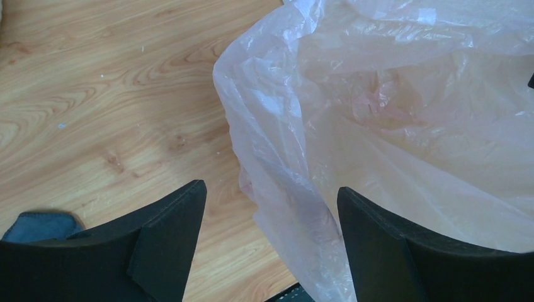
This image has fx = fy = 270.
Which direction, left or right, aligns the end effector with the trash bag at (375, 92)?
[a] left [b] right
[b]
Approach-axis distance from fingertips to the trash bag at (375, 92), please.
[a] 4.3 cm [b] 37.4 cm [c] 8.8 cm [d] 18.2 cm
[d]
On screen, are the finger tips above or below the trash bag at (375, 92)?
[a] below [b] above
[a]
